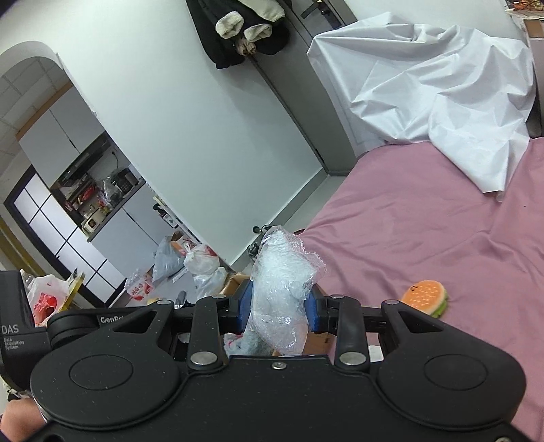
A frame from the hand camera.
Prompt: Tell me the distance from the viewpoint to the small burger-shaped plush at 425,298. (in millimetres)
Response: 240

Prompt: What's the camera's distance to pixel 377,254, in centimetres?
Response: 37.0

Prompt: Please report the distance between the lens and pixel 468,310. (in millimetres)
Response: 214

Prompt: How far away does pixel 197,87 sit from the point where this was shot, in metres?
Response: 1.215

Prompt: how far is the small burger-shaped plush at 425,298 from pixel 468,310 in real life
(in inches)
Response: 2.3

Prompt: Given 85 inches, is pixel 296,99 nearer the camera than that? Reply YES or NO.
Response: YES

